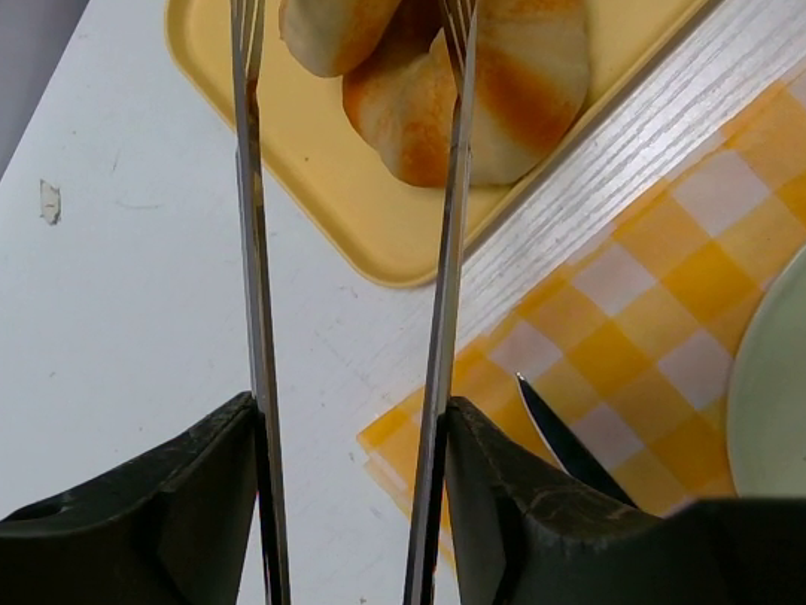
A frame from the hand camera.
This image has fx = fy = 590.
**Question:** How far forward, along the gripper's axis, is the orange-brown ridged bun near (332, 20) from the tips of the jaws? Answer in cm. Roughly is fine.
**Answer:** Estimated 14 cm.

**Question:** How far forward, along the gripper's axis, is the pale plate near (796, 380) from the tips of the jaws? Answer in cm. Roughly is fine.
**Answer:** Estimated 5 cm.

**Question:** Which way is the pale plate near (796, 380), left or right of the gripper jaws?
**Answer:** The pale plate near (796, 380)? right.

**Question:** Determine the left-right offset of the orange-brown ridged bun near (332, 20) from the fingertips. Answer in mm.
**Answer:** Close to 10 mm to the left.

